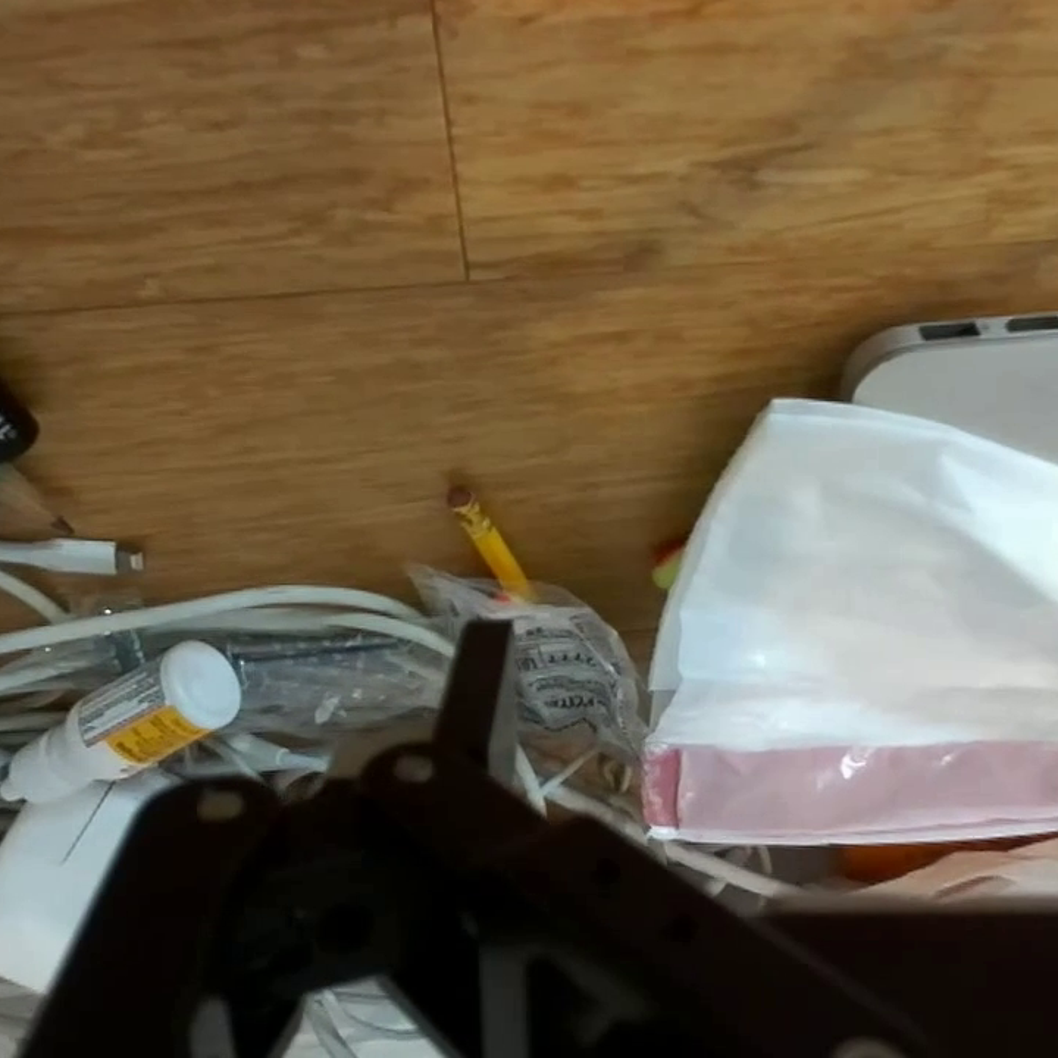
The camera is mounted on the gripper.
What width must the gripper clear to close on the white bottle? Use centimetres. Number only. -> 2.3
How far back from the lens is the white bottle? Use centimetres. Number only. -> 27.1
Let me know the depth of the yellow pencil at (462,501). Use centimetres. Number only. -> 26.5
